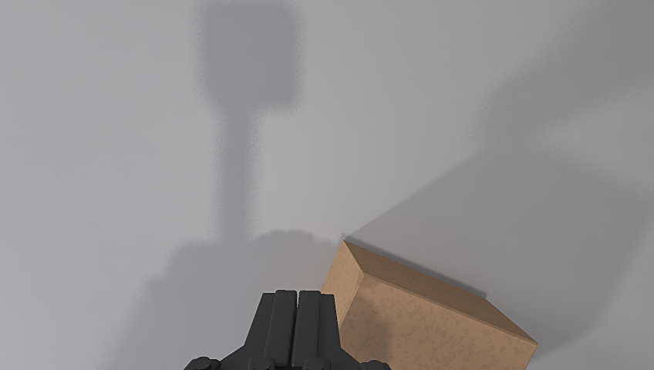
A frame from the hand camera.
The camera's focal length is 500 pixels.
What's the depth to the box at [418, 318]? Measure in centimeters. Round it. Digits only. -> 18
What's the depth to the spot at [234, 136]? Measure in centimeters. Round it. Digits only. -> 21
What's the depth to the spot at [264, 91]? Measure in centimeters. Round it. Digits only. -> 21
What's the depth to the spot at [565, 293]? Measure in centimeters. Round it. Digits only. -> 24
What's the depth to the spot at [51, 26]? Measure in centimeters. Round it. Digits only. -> 20
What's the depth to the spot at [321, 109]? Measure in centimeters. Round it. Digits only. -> 22
